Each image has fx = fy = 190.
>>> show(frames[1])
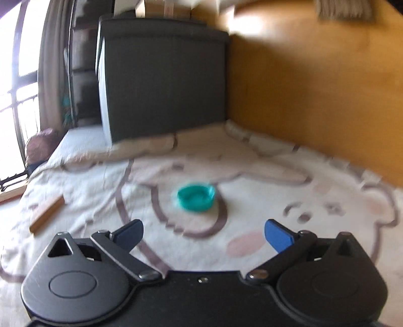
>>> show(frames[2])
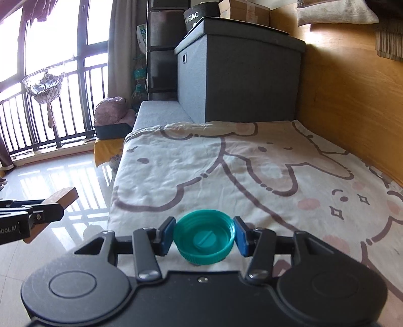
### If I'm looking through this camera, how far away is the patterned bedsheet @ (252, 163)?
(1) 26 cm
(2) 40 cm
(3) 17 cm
2

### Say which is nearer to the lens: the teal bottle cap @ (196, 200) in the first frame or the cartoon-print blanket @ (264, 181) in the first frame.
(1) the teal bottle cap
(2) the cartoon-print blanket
1

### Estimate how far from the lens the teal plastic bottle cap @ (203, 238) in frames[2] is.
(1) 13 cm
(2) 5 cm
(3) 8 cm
1

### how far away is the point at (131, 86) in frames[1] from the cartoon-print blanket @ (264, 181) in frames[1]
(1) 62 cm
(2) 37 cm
2

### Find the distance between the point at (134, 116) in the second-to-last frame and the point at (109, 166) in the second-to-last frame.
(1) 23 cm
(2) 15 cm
2

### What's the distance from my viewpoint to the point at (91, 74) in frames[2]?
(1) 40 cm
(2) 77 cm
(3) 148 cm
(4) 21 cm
3

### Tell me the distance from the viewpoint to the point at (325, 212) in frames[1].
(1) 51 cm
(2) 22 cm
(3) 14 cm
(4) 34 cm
2

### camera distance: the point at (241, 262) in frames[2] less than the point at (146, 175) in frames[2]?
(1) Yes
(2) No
1

